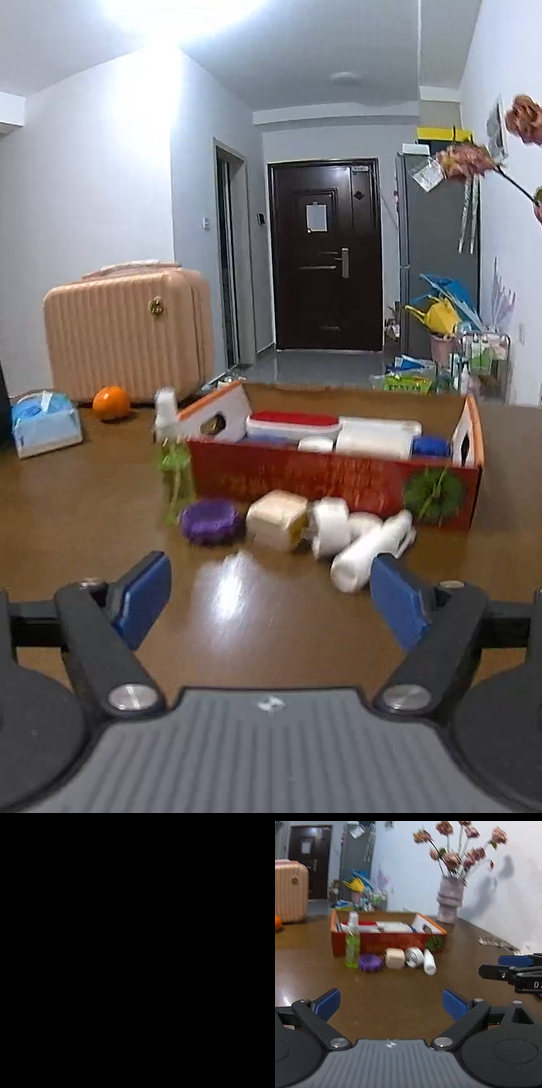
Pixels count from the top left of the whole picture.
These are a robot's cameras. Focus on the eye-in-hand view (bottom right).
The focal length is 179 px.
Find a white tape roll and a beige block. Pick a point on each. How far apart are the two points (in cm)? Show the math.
White tape roll: at (414, 956), depth ≈ 42.1 cm
Beige block: at (395, 958), depth ≈ 41.4 cm
Difference across the image ≈ 4.6 cm
Depth difference = 42.1 - 41.4 = 0.7 cm
Total distance = √(difference across the image² + depth difference²) = √(4.6² + 0.7²) = 4.7 cm
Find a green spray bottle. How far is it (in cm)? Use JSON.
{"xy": [353, 945], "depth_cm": 38.3}
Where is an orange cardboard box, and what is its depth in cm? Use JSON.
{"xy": [388, 941], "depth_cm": 45.7}
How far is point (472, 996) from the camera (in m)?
0.35
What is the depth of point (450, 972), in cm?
43.5
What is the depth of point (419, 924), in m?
0.65
